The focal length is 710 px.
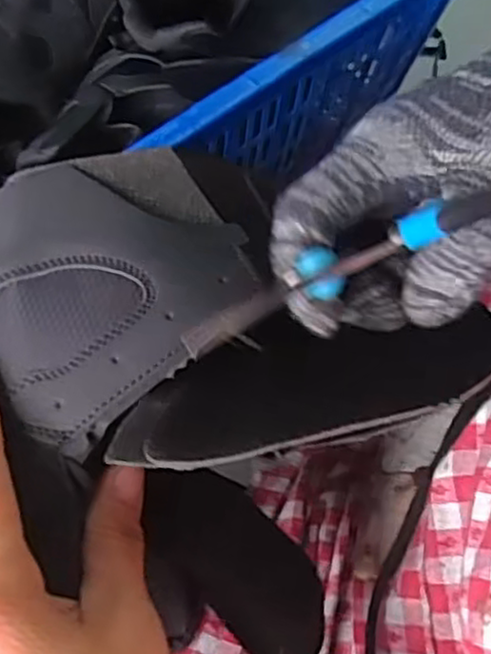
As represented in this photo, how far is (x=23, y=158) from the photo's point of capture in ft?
2.09

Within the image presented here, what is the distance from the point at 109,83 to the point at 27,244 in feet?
1.52

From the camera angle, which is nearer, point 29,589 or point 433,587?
point 29,589

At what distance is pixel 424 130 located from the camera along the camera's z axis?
0.857 feet

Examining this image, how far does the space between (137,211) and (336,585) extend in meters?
0.22

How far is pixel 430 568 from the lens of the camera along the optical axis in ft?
0.90

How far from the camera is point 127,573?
23.5cm

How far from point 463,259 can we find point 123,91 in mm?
503

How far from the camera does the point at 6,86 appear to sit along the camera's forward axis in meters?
0.75

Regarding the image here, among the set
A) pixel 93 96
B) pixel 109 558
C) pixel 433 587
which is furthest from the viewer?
pixel 93 96

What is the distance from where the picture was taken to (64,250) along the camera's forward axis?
0.842 ft

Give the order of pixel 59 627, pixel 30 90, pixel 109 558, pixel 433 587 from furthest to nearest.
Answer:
pixel 30 90 → pixel 433 587 → pixel 109 558 → pixel 59 627

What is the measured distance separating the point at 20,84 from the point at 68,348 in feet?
2.01

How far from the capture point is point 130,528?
0.25m

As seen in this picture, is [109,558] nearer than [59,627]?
No

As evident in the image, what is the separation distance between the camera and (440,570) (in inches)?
10.77

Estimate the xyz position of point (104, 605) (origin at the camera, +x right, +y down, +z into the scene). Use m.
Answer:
(-0.043, 0.083, 0.223)

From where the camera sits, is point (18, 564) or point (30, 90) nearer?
point (18, 564)

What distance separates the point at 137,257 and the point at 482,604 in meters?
0.15

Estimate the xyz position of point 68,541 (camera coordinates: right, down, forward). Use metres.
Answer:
(-0.059, 0.070, 0.242)

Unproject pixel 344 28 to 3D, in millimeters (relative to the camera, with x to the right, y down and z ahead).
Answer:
(83, -254, 584)

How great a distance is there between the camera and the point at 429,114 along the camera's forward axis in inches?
10.30

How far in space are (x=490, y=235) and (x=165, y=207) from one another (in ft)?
0.38
